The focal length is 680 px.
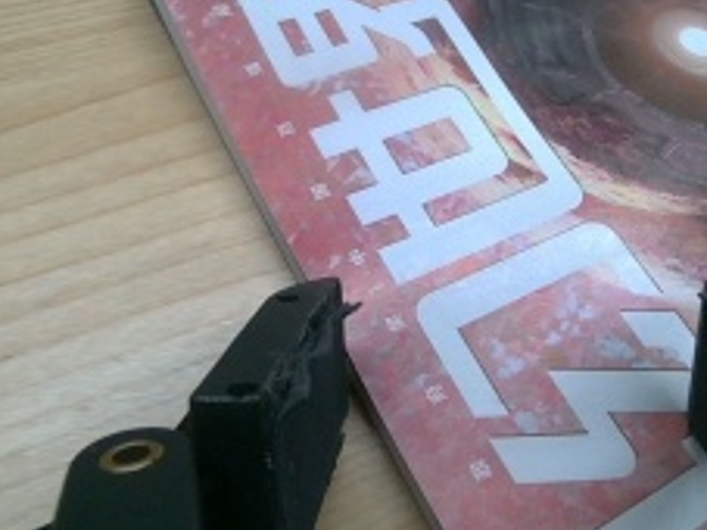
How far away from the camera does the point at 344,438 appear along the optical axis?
95mm

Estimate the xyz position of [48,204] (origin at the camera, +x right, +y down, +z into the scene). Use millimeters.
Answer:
(-54, -11, 130)

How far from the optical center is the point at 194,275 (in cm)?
12.4

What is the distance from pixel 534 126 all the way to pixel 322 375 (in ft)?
0.245

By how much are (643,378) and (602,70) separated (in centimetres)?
7.8

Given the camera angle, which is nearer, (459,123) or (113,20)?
(459,123)

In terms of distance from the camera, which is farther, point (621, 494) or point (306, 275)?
point (306, 275)

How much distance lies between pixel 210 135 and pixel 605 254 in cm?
8.0

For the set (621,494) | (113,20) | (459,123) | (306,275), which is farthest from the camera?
(113,20)

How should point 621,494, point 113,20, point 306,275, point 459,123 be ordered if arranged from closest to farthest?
1. point 621,494
2. point 306,275
3. point 459,123
4. point 113,20

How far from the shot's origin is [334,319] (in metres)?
0.089

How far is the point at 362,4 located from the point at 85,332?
0.089m

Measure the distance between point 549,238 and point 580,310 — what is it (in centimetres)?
1.5

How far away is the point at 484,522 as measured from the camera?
87mm

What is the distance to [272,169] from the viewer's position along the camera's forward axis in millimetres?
130

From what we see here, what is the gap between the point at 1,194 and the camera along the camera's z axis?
13.0cm

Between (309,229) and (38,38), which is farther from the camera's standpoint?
(38,38)

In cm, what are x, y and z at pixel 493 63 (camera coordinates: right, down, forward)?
(3.0, -4.3, 14.2)

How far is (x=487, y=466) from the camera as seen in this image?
3.56 inches

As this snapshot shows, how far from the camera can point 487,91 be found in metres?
0.136

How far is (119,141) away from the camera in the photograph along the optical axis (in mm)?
137

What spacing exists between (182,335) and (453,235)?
49 millimetres

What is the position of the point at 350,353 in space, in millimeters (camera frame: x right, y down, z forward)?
(0, 13, 99)
